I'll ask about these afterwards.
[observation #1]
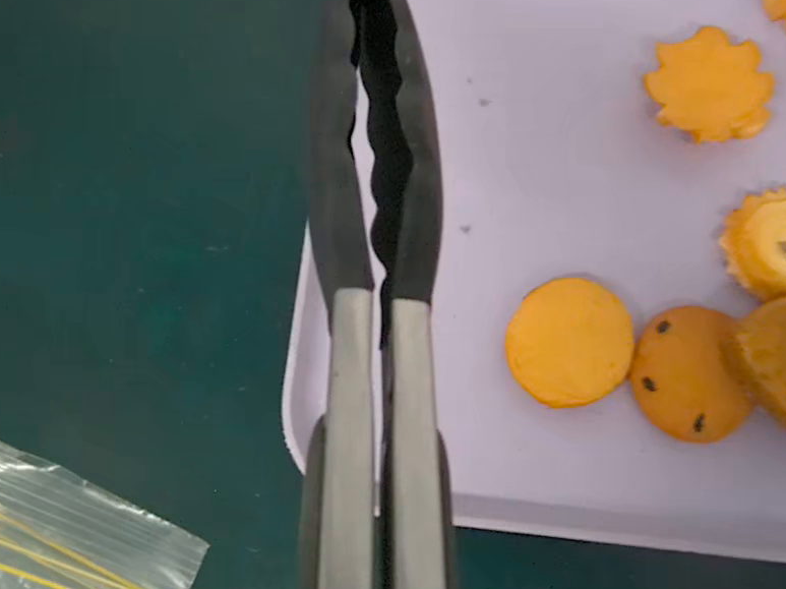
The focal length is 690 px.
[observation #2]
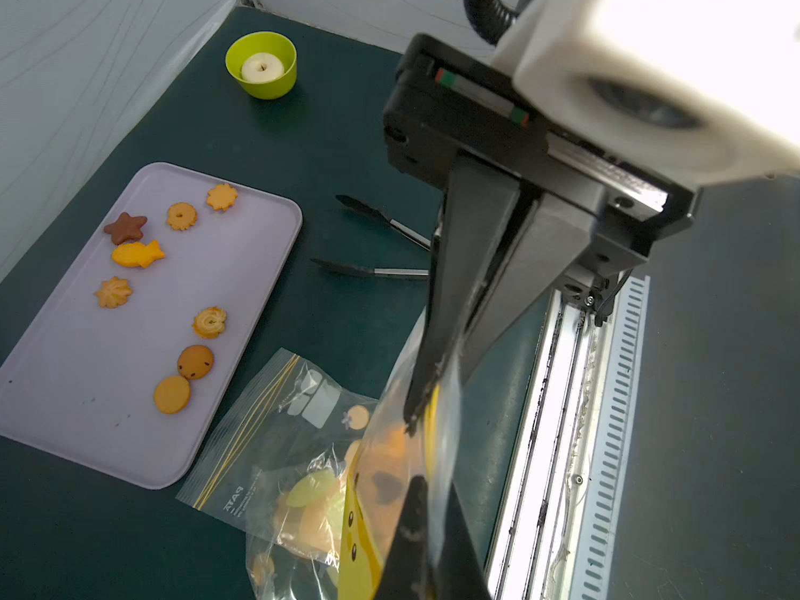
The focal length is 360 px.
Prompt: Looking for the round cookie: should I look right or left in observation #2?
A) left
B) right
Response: A

